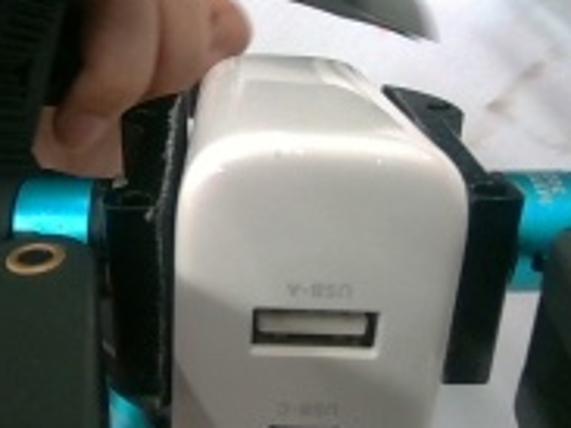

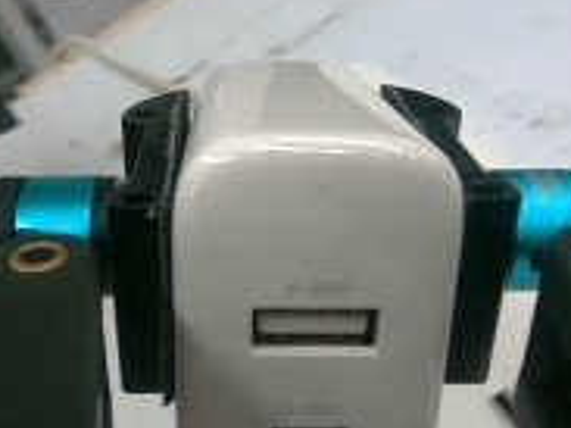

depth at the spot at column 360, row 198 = 76 mm
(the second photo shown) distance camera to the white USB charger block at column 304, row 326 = 82 mm
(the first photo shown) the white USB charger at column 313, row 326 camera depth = 83 mm
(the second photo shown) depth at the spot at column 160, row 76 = 461 mm
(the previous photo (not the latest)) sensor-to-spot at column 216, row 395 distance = 85 mm
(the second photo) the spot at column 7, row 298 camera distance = 67 mm
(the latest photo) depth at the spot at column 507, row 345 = 189 mm
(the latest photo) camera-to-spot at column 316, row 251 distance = 78 mm
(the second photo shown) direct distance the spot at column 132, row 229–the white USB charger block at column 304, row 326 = 24 mm
